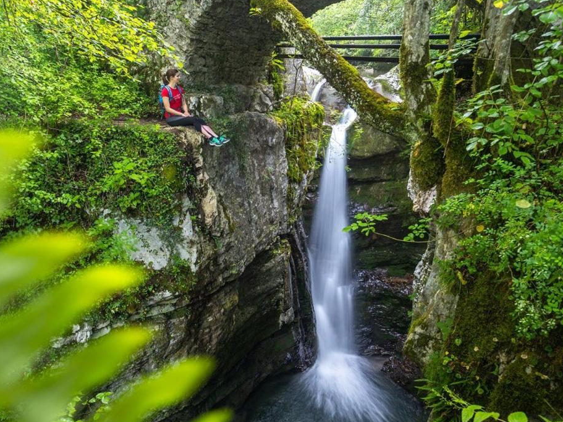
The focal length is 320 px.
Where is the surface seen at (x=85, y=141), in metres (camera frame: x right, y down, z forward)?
(-2.72, -0.95, 4.60)

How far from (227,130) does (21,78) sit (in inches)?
117

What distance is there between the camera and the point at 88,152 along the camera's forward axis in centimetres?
455

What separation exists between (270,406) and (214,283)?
3078 millimetres

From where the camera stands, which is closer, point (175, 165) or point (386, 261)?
point (175, 165)

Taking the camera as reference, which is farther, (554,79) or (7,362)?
(554,79)

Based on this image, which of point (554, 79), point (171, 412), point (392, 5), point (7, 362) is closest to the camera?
point (7, 362)

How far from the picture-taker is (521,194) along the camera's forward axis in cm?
267

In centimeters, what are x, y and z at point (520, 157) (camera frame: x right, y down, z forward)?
(223, -49, 295)

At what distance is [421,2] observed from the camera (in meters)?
3.50

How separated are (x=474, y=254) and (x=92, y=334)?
431 cm

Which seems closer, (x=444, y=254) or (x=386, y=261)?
(x=444, y=254)

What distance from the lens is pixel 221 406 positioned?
19.1 ft

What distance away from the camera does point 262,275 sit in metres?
6.69

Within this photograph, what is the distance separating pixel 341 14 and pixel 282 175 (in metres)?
14.1

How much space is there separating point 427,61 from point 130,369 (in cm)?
520

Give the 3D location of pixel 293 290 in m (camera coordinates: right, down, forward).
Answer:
(0.29, 1.92, 7.70)

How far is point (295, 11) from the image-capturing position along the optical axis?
4.52 m

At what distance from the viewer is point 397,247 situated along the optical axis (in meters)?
9.85

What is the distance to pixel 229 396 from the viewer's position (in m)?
6.09

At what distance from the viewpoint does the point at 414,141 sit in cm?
413

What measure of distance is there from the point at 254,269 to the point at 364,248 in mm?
4923

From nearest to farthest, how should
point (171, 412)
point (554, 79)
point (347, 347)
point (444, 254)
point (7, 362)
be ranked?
point (7, 362) < point (554, 79) < point (444, 254) < point (171, 412) < point (347, 347)
